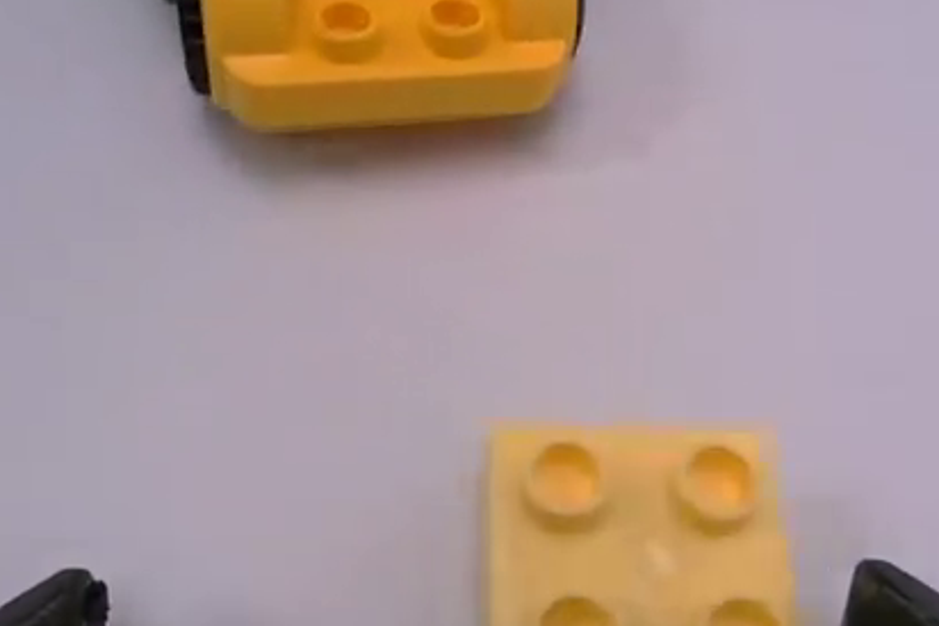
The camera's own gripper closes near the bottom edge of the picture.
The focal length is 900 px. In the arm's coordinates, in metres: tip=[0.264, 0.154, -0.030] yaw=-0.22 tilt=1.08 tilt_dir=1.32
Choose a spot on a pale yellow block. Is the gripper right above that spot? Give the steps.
Pale yellow block: pixel (662, 624)
Where the gripper would land: (476, 617)
Offset right in the image ≈ 0.018 m
Offset up in the image ≈ -0.002 m
Image right, in the arm's axes = (cos(yaw), sin(yaw)) = (cos(-0.22), sin(-0.22)) = (0.976, -0.218)
Image up, in the arm's axes = (-sin(yaw), cos(yaw)) = (0.218, 0.976)
Move = offset right * image right + offset up * image up = 0.018 * (0.976, -0.218) + (-0.002) * (0.218, 0.976) = (0.017, -0.006) m
New position = tip + move = (0.264, 0.154) + (0.017, -0.006) = (0.281, 0.148) m
Distance to move = sqrt(0.017^2 + (-0.006)^2) = 0.018 m
Lined up (within 0.02 m)? 0.018 < 0.02, so yes
